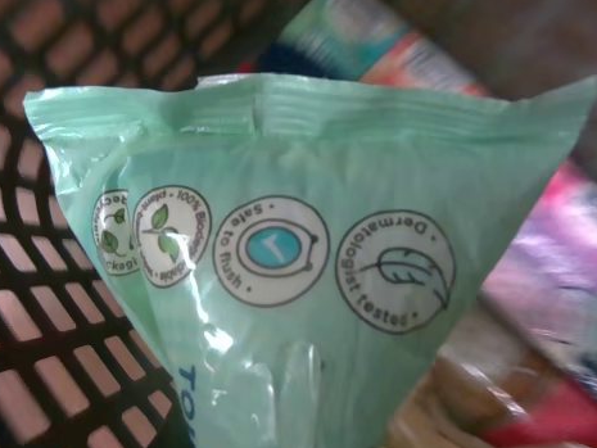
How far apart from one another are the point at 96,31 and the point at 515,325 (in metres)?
0.26

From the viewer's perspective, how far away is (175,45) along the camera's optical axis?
250 millimetres

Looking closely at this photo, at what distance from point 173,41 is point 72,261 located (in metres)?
0.14

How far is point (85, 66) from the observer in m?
0.21

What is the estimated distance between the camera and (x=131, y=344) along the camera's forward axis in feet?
0.70

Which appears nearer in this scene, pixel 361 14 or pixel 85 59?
pixel 85 59

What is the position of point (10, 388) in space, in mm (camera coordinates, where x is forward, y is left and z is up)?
(140, 102, -58)

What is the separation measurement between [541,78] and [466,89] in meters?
0.03

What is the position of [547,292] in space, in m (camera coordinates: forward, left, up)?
(0.210, -0.120, -0.033)

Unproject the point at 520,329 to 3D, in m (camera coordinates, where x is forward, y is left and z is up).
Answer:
(0.212, -0.108, -0.052)

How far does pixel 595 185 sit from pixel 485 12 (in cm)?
10.1

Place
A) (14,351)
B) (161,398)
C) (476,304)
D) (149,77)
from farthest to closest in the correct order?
(149,77) > (476,304) > (161,398) > (14,351)

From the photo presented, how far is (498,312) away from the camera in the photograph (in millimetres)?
215

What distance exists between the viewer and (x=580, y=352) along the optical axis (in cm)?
20.6

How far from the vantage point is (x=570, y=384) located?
0.684 ft

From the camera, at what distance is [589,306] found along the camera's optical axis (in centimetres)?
20.7

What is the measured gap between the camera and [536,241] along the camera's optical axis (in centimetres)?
21.3

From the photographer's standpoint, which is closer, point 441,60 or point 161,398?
point 161,398

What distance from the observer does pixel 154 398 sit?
0.640ft

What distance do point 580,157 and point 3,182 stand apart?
0.975 feet

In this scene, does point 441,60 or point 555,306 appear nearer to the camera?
point 555,306

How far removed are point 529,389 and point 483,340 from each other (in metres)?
0.03

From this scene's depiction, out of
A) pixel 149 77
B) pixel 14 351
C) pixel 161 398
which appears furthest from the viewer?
pixel 149 77
